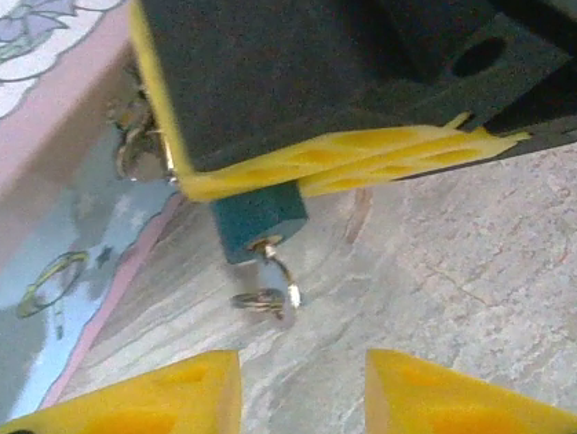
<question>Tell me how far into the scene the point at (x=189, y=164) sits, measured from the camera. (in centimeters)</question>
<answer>Approx. 8 cm</answer>
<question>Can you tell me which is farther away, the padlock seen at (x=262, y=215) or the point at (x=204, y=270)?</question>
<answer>The point at (x=204, y=270)</answer>
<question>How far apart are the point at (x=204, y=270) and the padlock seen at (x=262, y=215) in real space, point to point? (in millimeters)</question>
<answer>Approx. 71 mm</answer>
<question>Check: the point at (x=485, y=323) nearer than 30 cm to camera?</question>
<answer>Yes</answer>
